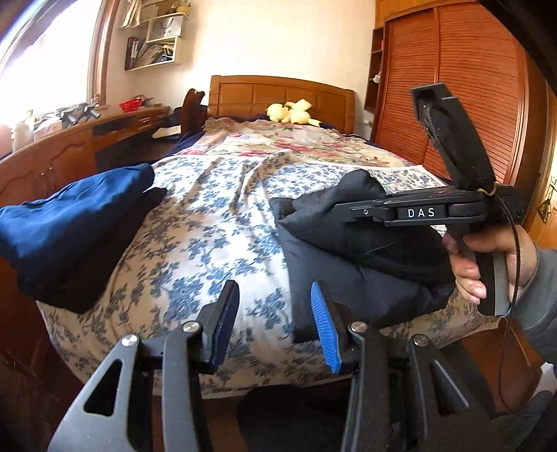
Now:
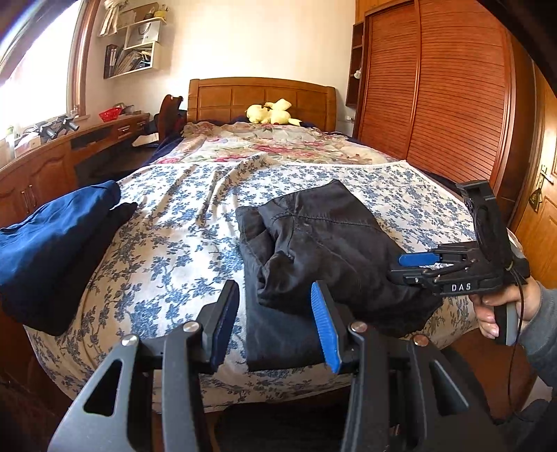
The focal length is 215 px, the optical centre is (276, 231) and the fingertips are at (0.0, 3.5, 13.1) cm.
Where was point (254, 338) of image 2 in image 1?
[301, 309]
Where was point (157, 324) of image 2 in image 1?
[199, 300]
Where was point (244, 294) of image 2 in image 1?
[285, 273]
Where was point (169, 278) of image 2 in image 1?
[209, 258]
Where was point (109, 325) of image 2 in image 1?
[143, 302]
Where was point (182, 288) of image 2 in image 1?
[224, 266]
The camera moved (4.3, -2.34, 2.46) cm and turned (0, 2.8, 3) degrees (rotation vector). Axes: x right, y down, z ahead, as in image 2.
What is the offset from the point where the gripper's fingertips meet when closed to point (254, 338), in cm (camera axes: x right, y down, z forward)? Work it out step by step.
Same point in image 1: (301, 309)
Lens distortion: too large to triangulate
Depth by eye ≈ 19.7 cm
Right of the camera ≈ -2.3 cm
Down from the camera ≈ 10.9 cm
Offset = (right, down, depth) - fingertips = (-2.3, 10.9, 19.7) - (0.0, 3.5, 13.1) = (-2.3, 7.4, 6.6) cm
Is that point where the fingertips would close? no
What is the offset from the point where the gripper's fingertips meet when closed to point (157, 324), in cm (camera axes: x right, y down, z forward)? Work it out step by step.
Same point in image 1: (199, 300)
Lens distortion: too large to triangulate
Depth by eye ≈ 21.6 cm
Right of the camera ≈ -14.7 cm
Down from the camera ≈ 11.5 cm
Offset = (right, down, depth) - fingertips = (-14.7, 11.5, 21.6) - (0.0, 3.5, 13.1) = (-14.7, 8.0, 8.5) cm
Is that point where the fingertips would close? no
